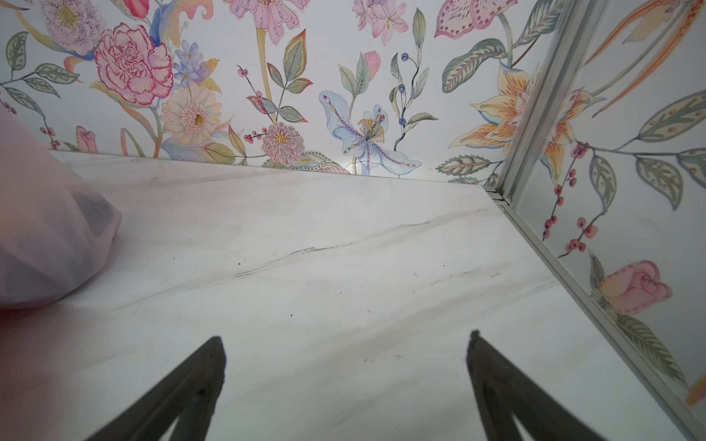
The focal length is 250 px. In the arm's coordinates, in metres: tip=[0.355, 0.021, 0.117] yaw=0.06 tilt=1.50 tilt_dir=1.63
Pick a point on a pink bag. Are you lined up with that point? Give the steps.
Pink bag: at (60, 222)
Spot straight below the gripper: below the picture
Offset right in the picture ≈ -0.239 m
Offset up in the picture ≈ 0.122 m
Picture right, in the arm's axes = (cos(yaw), sin(yaw)) = (cos(0.06), sin(0.06)) = (0.998, 0.060)
Picture up, in the arm's axes = (-sin(yaw), cos(yaw)) = (-0.060, 0.998)
Move = offset right × picture right + offset up × picture up = -0.239 × (0.998, 0.060) + 0.122 × (-0.060, 0.998) = (-0.246, 0.107) m
Goal = tip + move = (0.355, 0.021) + (-0.246, 0.107) = (0.109, 0.128) m
Distance to move = √((-0.246)² + 0.107²) = 0.268 m
Lined up (within 0.02 m)? 0.268 ≥ 0.02, so no
